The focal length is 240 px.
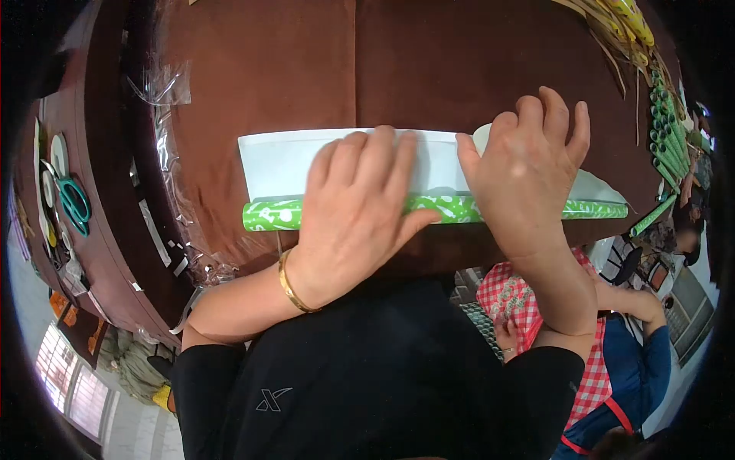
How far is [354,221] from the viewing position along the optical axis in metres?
0.163

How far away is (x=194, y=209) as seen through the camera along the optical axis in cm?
21.8

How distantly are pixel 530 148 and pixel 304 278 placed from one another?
0.641ft

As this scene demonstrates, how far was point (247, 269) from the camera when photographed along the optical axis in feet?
0.871

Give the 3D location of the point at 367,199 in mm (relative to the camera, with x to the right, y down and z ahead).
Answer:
(0, -20, 163)

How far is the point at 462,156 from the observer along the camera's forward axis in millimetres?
190

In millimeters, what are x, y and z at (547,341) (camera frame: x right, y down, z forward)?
(218, 136, 196)

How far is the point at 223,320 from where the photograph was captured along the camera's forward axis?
19.8 cm

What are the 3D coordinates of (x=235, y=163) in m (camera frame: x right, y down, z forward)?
(-0.130, -0.065, 0.200)

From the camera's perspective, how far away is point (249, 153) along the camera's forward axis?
19.5cm

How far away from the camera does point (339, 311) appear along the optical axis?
0.261 meters

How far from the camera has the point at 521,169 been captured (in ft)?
0.435

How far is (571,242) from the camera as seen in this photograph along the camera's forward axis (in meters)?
0.289
